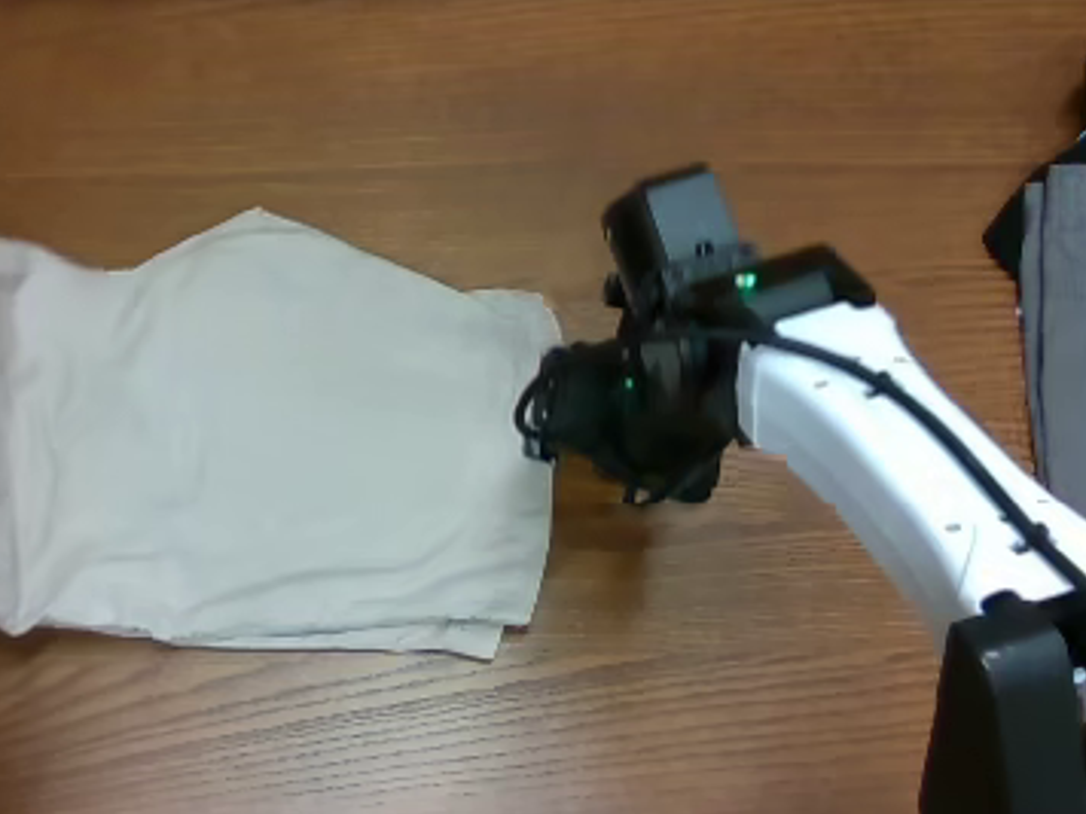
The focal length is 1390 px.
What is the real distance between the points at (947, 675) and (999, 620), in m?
0.03
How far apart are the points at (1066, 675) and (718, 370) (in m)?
0.22
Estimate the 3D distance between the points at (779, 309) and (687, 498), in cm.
22.4
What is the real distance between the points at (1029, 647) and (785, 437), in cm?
16.6
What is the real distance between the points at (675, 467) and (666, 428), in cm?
6.2
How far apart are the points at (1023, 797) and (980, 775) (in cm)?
1.7
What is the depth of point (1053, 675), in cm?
44.4
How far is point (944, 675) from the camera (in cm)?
47.0
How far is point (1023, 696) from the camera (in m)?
0.44
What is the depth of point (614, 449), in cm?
78.1
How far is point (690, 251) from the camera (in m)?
0.68
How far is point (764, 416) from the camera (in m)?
0.60
